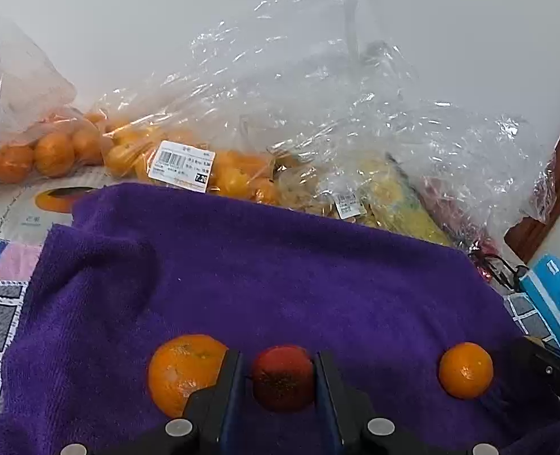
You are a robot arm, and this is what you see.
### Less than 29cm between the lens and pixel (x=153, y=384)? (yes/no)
yes

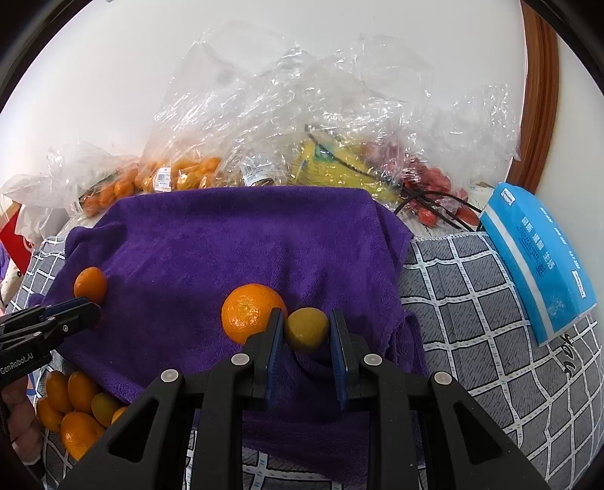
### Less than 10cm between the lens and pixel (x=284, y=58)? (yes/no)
no

